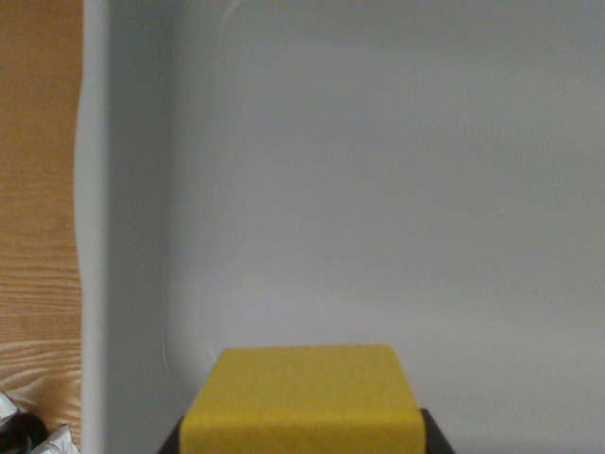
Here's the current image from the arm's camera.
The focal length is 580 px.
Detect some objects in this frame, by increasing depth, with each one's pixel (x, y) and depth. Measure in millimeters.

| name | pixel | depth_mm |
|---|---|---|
| black plastic object | [23, 432] | 511 |
| silver foil packet | [8, 410] | 524 |

